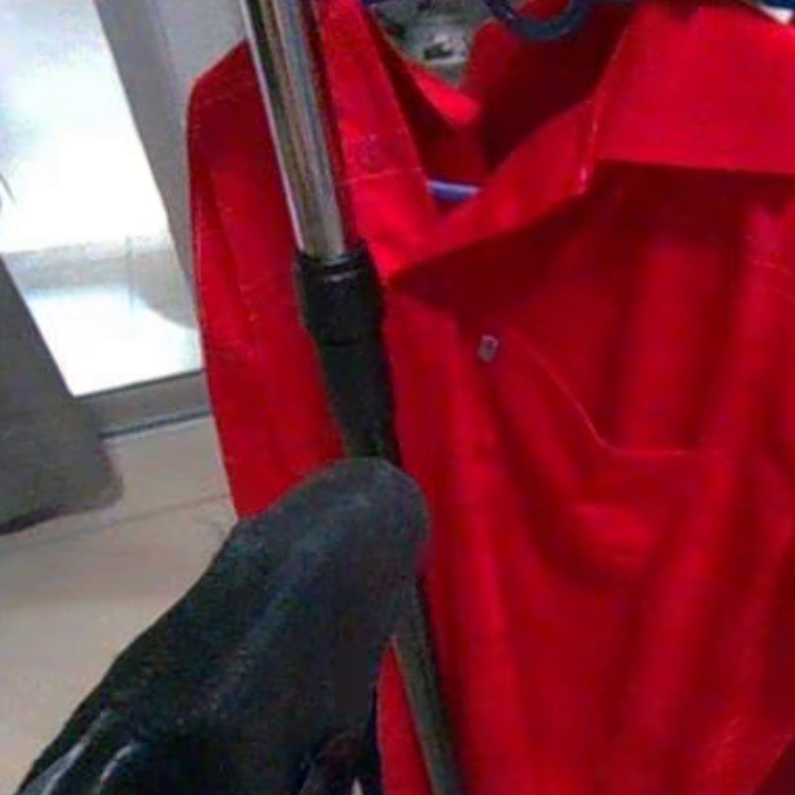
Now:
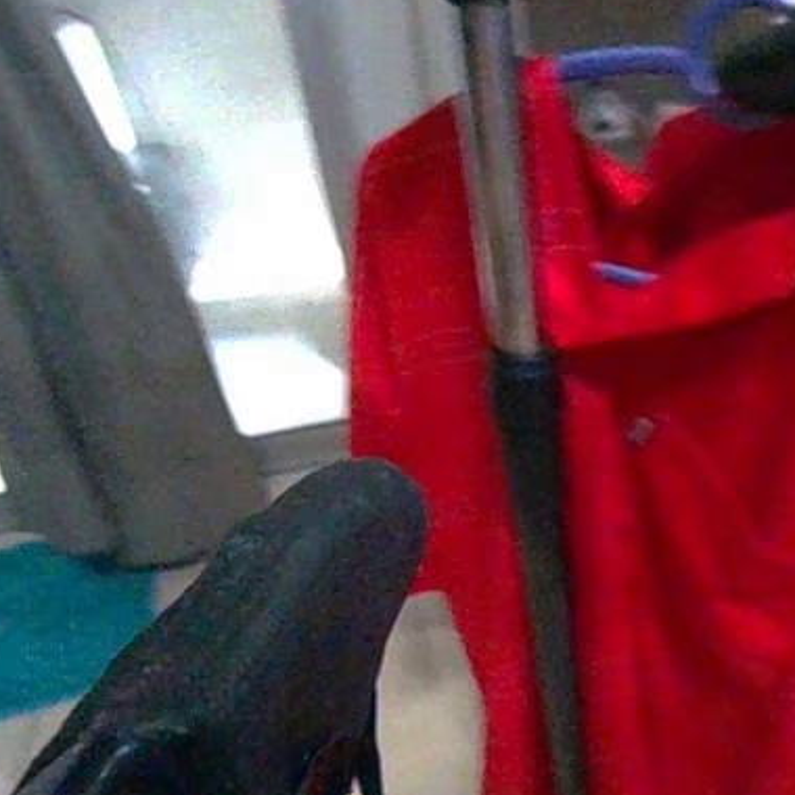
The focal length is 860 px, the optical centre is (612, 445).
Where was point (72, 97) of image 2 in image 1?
out of view
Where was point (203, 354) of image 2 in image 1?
[11, 309]
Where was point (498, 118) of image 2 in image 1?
[287, 9]
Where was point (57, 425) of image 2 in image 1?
out of view
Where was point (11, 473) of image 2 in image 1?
out of view
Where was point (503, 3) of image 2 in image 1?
out of view
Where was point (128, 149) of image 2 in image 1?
out of view
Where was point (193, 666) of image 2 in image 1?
on the gripper
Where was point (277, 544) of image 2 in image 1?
on the gripper
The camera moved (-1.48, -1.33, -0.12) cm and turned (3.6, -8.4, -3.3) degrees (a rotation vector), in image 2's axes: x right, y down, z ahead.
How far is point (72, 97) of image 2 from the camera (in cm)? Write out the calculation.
Same point in image 1: out of view, so can't triangulate
Estimated depth ≈ 84.9 cm
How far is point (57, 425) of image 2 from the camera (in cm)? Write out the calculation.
Same point in image 1: out of view, so can't triangulate
Estimated depth ≈ 100.6 cm
